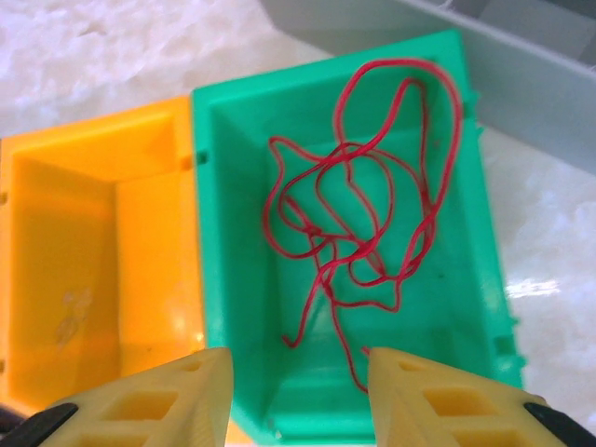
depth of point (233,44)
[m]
About 0.261 m from the camera.
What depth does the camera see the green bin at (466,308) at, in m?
Close to 0.159 m.
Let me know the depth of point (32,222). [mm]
Looks like 204 mm.
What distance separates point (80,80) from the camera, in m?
I'd estimate 0.295 m.
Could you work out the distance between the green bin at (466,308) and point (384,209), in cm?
Somewhere around 7.7 cm.
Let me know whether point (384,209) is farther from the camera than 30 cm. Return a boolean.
False
